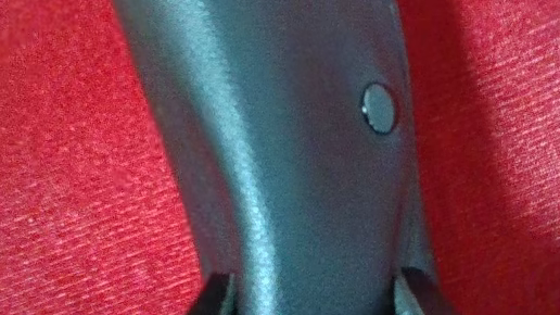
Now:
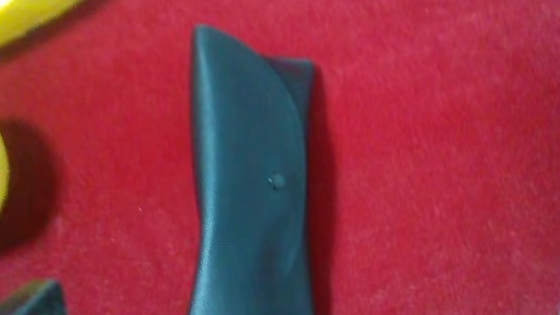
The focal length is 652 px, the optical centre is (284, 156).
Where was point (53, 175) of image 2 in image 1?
out of view
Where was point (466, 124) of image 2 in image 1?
out of view
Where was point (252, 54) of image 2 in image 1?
out of view
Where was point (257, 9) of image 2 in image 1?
out of view
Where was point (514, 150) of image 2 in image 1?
out of view
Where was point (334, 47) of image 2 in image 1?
out of view
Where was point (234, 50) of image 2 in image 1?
out of view
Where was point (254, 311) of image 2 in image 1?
out of view
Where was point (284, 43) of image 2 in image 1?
out of view
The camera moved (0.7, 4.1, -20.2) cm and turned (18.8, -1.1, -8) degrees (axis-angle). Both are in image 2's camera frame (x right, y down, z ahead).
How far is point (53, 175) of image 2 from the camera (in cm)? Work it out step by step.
In image 1: out of view, so can't triangulate
Depth ~ 38.1 cm
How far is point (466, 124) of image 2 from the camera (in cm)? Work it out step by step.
In image 1: out of view, so can't triangulate
Depth ~ 37.1 cm
